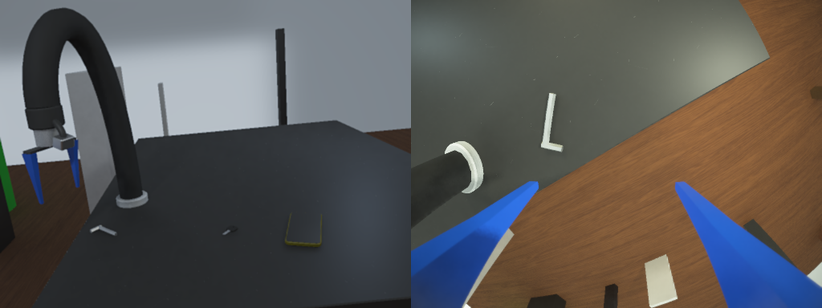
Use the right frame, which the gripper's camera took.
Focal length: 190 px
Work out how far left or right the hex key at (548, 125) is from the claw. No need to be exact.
left by 3 inches
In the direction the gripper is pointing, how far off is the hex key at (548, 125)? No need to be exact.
5 inches
